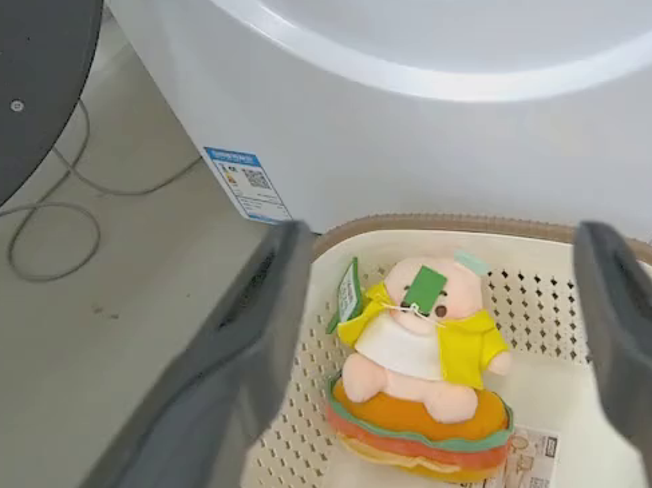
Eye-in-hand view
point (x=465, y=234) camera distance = 0.478 m
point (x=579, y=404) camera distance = 0.506 m
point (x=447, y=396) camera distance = 0.453 m
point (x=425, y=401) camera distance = 0.463 m
